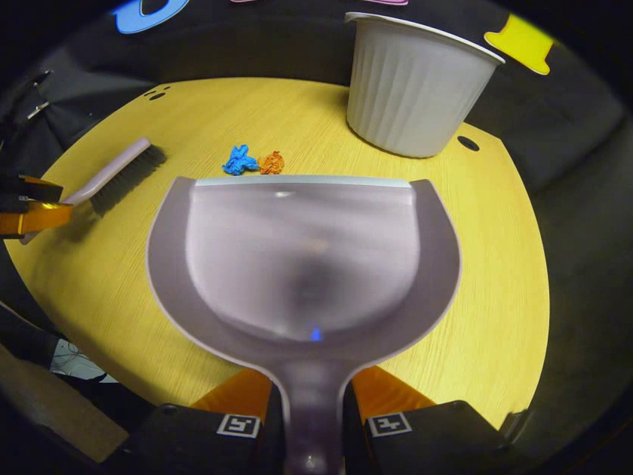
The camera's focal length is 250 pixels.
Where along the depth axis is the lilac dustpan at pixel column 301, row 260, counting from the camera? The lilac dustpan at pixel column 301, row 260 sits about 174 millimeters away.
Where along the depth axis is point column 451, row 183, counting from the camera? Point column 451, row 183 sits about 318 millimeters away.
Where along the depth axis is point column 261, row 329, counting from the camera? Point column 261, row 329 sits about 152 millimeters away.
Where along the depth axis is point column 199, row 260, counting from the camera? Point column 199, row 260 sits about 164 millimeters away.
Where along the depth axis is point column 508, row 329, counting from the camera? Point column 508, row 329 sits about 204 millimeters away.
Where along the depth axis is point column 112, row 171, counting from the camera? Point column 112, row 171 sits about 235 millimeters away.
